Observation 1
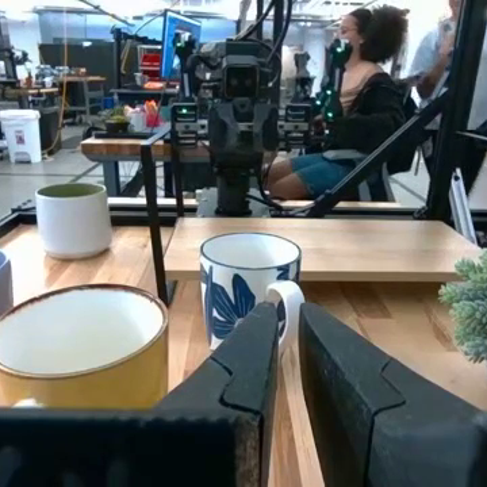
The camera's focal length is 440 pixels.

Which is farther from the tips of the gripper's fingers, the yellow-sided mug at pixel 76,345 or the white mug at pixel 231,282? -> white mug
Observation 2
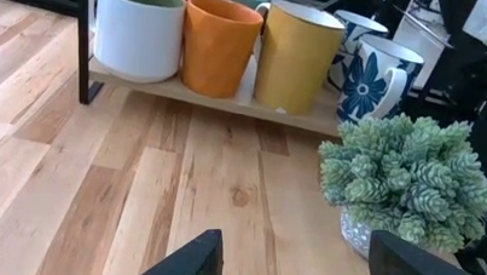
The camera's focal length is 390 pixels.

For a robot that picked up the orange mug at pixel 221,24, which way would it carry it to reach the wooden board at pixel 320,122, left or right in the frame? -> right
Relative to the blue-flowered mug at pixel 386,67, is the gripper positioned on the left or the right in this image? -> left
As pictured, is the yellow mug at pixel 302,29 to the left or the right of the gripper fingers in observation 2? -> right
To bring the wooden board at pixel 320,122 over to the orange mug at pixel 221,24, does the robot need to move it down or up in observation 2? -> up
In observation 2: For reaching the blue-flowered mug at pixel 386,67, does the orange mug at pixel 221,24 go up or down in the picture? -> down
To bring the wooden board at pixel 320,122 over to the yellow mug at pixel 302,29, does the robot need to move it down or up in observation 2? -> up
